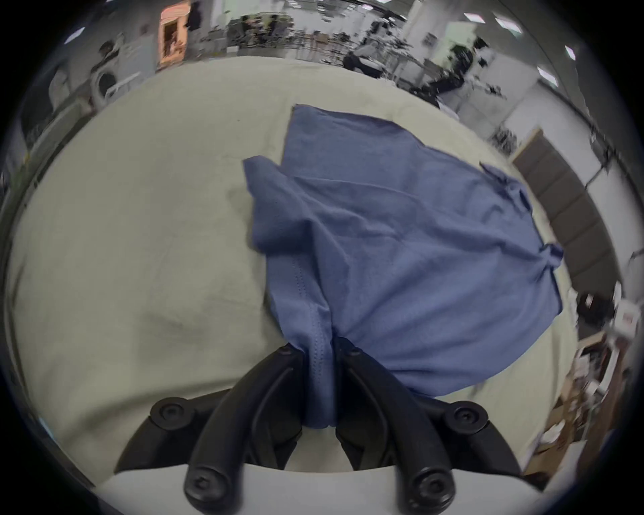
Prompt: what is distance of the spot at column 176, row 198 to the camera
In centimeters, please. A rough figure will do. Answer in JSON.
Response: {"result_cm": 11}

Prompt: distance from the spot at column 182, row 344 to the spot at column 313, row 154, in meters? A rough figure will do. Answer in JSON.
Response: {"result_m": 0.20}

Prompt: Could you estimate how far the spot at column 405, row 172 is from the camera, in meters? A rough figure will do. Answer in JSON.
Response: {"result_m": 0.21}

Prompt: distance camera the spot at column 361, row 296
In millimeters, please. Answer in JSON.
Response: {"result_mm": 136}

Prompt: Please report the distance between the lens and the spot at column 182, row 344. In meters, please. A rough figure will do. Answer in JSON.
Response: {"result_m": 0.08}

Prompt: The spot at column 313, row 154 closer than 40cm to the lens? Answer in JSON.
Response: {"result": true}

